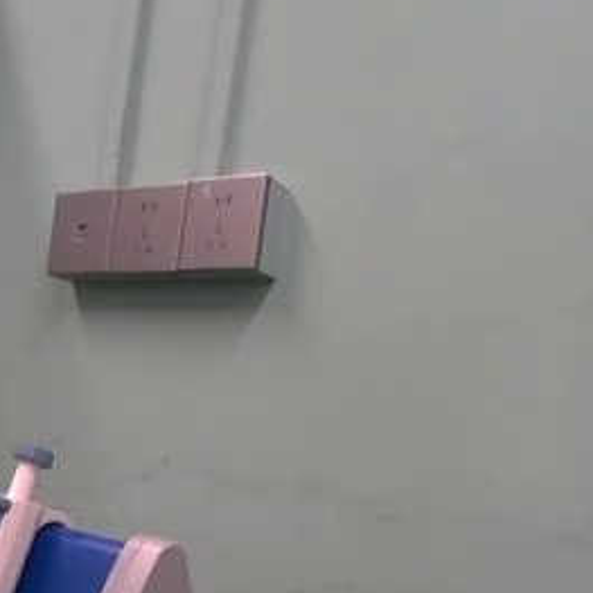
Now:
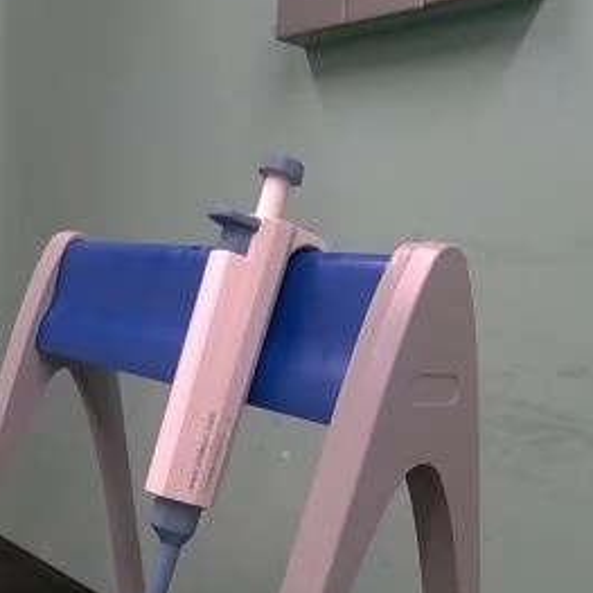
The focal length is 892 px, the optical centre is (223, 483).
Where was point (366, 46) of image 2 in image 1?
[127, 291]
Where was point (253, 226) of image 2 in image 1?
[4, 507]
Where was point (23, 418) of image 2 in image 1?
out of view
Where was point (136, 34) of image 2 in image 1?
out of view
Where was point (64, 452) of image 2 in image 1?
out of view
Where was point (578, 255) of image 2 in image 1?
[300, 495]
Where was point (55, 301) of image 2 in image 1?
out of view
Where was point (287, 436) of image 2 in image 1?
out of view
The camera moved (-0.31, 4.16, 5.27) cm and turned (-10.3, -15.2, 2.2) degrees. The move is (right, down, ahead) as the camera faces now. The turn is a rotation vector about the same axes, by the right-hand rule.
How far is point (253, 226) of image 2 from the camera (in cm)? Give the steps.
Match in image 1: (4, 507)
Lens distortion: small
Corrected for the turn = (4, 507) rotated by (10.3, 15.2, -2.2) degrees = (242, 350)
Parallax in y = 350 − 226 = 124 px
Pixels from centre = 350 − 483 = -133 px
Depth = (focal length × move down − pixels from centre × move ahead) / parallax = (892 × 4.16 − (-133) × 5.27) / 124 = (3710.72 − (-700.91)) / 124 = 4411.63 / 124 = 35.6 cm
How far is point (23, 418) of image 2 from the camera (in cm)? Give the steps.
Match in image 1: out of view, so can't triangulate
Estimated depth ≈ 53.5 cm
